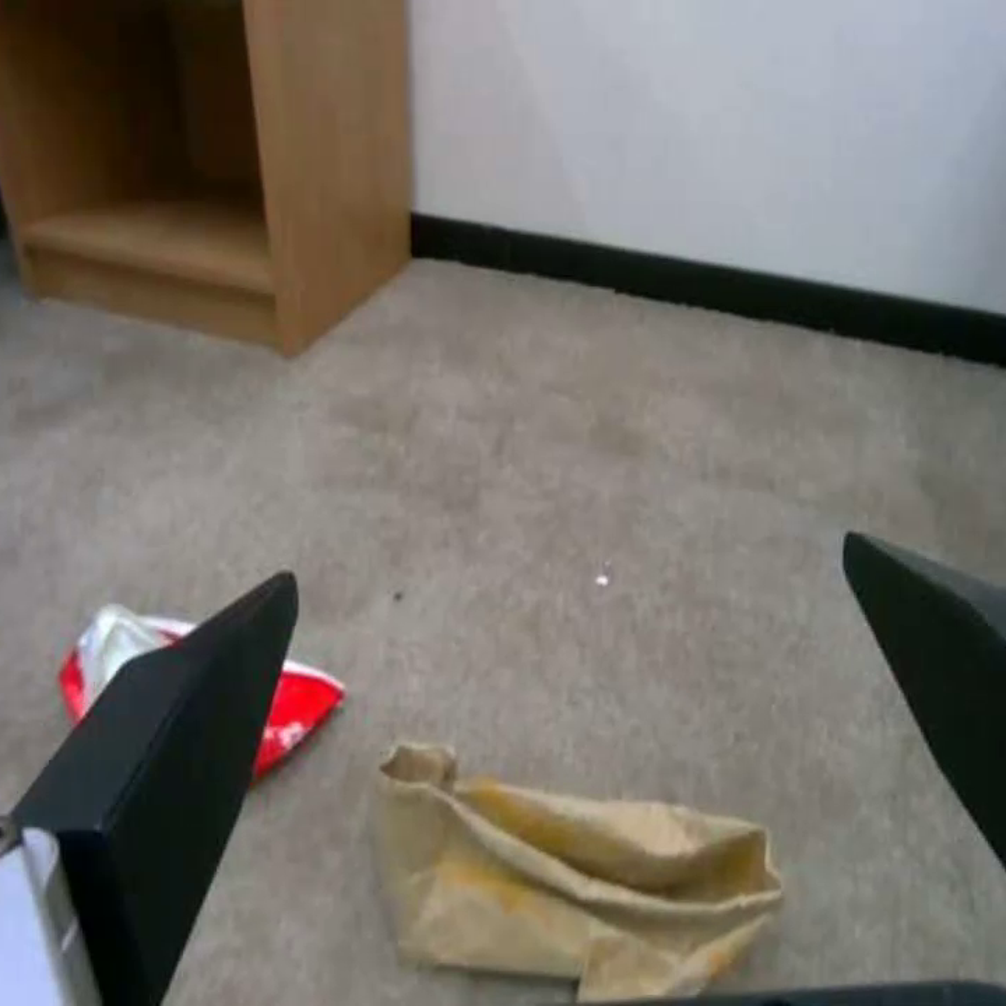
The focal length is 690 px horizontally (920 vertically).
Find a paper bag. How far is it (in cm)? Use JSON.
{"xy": [574, 872], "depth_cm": 31.4}
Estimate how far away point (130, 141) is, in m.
0.96
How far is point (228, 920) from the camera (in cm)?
33.6
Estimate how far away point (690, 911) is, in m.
0.30
